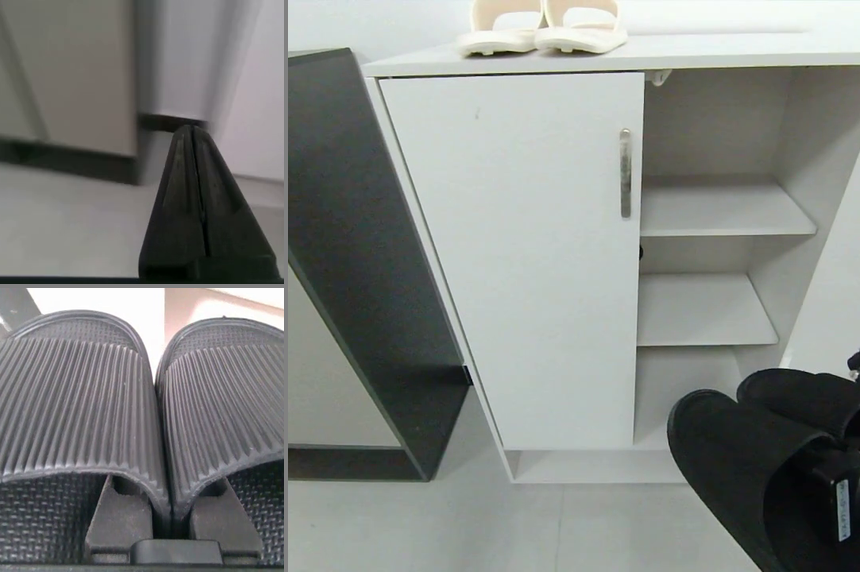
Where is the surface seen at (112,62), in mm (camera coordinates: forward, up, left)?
(437, 132, 48)

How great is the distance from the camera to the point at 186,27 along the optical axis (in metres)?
0.587

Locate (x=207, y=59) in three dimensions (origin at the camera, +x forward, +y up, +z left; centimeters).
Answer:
(63.2, 20.7, -16.4)

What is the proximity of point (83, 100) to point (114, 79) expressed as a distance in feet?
0.280

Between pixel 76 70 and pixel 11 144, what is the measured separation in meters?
0.332

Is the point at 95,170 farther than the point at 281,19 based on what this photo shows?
Yes

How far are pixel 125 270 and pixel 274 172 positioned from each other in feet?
1.272

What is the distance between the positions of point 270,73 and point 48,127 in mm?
463

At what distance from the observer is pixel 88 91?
1.612ft

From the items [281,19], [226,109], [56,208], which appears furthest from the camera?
[56,208]

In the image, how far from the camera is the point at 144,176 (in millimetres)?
714

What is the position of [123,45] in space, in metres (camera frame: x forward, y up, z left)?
(0.413, 0.153, 0.028)

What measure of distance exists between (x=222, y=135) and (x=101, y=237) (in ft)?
1.178

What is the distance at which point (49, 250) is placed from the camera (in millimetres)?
590

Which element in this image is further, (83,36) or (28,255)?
(28,255)

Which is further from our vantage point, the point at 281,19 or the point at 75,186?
the point at 75,186

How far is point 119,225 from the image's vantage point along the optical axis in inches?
24.38

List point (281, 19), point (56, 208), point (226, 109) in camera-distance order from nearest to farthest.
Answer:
point (281, 19) → point (226, 109) → point (56, 208)

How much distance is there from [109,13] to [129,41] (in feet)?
0.175

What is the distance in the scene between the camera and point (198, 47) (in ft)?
2.020

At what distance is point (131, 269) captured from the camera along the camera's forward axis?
0.548 m

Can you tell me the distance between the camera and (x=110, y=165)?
2.347 feet

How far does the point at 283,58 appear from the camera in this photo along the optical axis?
0.358m
